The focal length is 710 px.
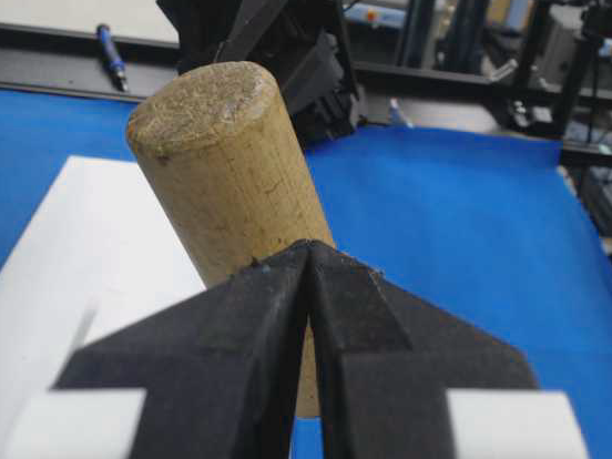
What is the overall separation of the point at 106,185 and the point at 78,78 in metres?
0.244

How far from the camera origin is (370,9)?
2386 millimetres

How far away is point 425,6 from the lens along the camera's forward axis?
1.921 m

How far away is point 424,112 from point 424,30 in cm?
117.5

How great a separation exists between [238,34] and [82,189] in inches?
13.28

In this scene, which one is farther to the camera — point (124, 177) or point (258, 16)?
point (124, 177)

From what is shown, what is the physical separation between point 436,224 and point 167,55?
433mm

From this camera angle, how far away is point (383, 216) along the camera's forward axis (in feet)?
2.192

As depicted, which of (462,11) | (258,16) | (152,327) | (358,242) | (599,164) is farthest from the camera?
(462,11)

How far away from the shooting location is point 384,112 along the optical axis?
2.816ft

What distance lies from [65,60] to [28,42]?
6.6 centimetres

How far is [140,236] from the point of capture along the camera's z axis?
58.9cm

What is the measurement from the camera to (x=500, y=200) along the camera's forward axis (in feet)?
2.371

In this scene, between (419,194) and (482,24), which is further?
(482,24)

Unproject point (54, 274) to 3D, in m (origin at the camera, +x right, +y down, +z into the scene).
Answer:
(-0.191, 0.034, 0.535)

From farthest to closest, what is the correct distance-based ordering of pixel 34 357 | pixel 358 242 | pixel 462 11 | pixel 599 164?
pixel 462 11, pixel 599 164, pixel 358 242, pixel 34 357

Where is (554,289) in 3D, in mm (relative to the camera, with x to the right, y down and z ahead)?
(43, 11, 123)

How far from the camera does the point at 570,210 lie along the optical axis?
0.722 m

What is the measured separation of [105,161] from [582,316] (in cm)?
62.2

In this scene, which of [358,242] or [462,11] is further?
[462,11]

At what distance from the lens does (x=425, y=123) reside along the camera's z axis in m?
0.852

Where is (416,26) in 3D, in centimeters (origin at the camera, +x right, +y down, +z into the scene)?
(30.5, -56.3, 195.9)

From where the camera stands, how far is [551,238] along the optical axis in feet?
2.212
